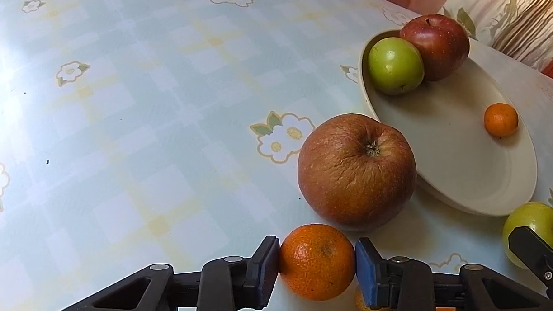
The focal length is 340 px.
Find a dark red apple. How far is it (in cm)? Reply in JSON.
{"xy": [436, 46], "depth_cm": 26.0}
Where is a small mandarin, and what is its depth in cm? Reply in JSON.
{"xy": [501, 119], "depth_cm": 28.4}
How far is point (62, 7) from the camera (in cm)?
20.7
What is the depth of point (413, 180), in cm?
17.3
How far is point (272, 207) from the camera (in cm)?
19.1
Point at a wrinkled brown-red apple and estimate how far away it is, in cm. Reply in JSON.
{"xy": [357, 171], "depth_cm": 16.2}
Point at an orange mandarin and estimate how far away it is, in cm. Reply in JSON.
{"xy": [318, 261], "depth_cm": 13.4}
